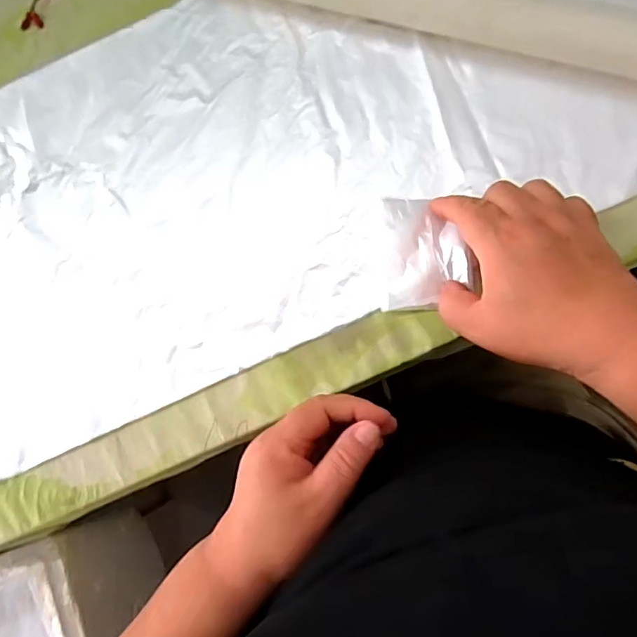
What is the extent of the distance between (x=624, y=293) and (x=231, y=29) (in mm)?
361

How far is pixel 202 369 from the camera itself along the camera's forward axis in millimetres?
367

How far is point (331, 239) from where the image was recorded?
0.368 meters

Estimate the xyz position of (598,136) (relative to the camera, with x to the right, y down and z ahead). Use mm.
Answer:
(206, -132, 348)

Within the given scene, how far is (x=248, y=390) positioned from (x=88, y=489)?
5.74 inches

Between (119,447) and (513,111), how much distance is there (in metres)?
0.393

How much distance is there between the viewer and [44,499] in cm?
37.2

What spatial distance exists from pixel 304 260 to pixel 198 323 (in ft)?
0.314

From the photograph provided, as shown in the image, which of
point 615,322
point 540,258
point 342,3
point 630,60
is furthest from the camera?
point 342,3

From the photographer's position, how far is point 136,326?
0.378 meters

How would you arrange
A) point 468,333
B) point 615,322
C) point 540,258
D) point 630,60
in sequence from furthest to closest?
point 630,60 > point 468,333 > point 540,258 > point 615,322

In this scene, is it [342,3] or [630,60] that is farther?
[342,3]

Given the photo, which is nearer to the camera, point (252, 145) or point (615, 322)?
point (615, 322)

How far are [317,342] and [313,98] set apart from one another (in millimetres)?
195

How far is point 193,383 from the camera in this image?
367mm

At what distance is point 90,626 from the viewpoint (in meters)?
0.418

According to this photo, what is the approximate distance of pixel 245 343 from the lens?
366 mm

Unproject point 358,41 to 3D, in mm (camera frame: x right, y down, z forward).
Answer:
(33, -219, 387)

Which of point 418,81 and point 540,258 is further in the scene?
point 418,81

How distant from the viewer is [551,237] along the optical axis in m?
0.278

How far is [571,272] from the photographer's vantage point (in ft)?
0.868

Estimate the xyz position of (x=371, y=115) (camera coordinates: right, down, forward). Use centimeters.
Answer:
(4.2, -15.8, 37.8)

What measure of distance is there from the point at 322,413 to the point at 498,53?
0.304m
